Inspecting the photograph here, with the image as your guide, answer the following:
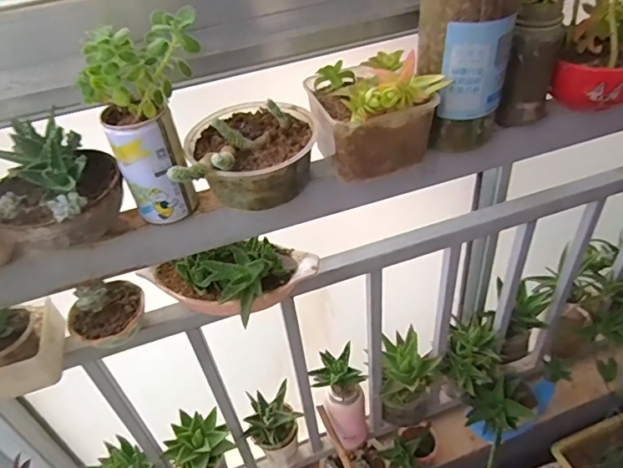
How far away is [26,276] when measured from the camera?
1.652 feet

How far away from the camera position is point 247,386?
86.8cm

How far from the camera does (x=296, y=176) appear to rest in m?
0.504

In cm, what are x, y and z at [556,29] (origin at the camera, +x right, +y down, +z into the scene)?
(26.4, -22.0, 51.1)

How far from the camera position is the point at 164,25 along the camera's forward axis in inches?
15.68

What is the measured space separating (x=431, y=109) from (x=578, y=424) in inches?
42.03

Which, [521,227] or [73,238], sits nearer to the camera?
[73,238]

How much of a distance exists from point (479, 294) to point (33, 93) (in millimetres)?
791

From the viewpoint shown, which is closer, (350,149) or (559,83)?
(350,149)

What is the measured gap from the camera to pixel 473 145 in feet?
1.854

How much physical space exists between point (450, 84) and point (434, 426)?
80.2cm

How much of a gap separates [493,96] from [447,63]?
0.074 metres

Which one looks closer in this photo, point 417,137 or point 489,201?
point 417,137

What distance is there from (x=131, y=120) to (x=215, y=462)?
2.011 ft

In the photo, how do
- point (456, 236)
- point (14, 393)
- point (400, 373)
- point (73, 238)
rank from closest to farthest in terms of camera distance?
point (73, 238)
point (14, 393)
point (456, 236)
point (400, 373)

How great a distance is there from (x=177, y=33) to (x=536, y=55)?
1.267 feet

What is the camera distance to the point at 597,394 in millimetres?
1125

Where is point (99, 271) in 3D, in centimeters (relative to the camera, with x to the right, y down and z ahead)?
(-23.3, 4.1, 52.3)

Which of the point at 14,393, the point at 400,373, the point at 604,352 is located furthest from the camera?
the point at 604,352

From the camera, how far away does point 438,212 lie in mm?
1043

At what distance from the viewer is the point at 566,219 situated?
2.877 ft

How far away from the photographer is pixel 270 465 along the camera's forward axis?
3.135 feet

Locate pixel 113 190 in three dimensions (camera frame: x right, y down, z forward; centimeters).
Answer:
(-19.3, -4.3, 46.2)
